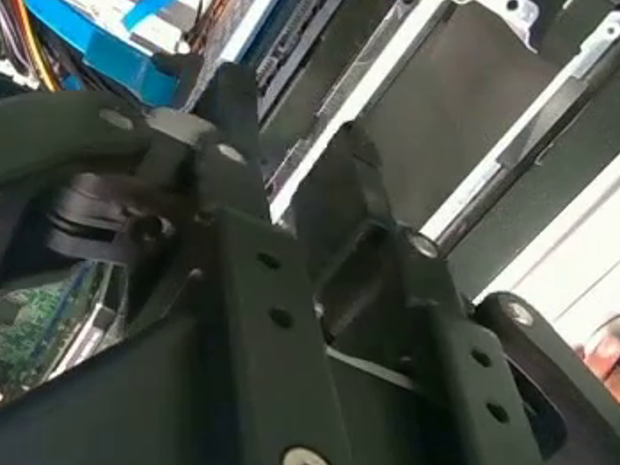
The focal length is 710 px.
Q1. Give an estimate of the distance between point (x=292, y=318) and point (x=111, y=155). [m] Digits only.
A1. 0.039

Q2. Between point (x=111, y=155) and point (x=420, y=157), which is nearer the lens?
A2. point (x=111, y=155)

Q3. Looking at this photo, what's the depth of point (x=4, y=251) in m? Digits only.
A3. 0.096

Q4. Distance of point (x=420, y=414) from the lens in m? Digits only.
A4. 0.096

